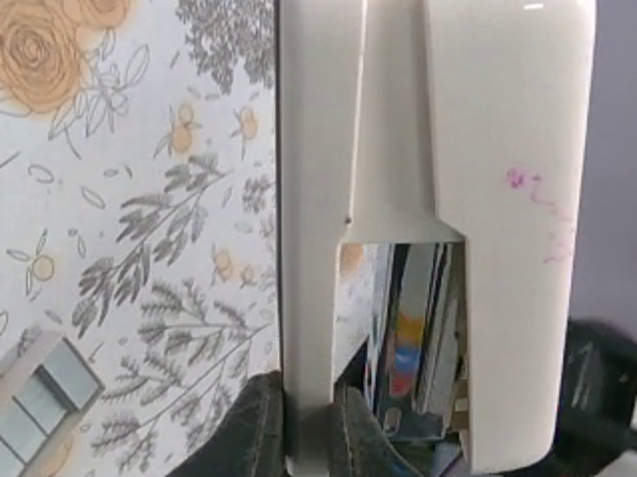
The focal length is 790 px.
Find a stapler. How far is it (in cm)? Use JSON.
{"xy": [436, 38], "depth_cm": 9.0}
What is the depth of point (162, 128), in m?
0.328
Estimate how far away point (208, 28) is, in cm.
34.6
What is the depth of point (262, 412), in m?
0.122
